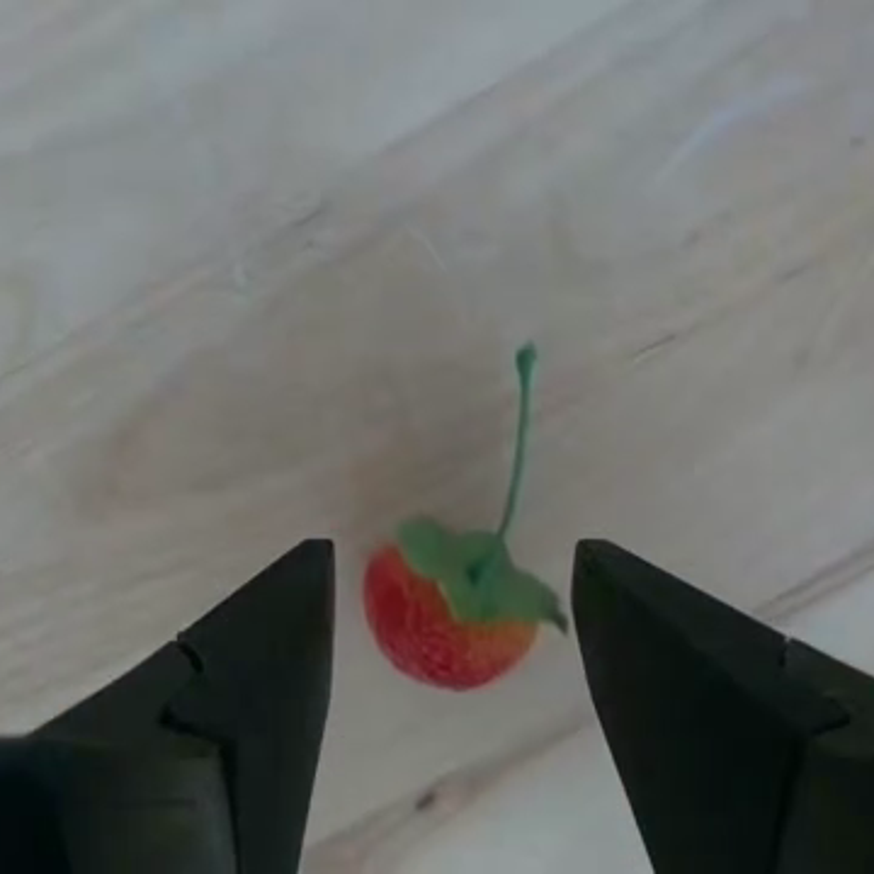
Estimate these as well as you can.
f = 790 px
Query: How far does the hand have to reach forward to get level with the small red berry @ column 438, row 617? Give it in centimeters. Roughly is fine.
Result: About 1 centimetre.
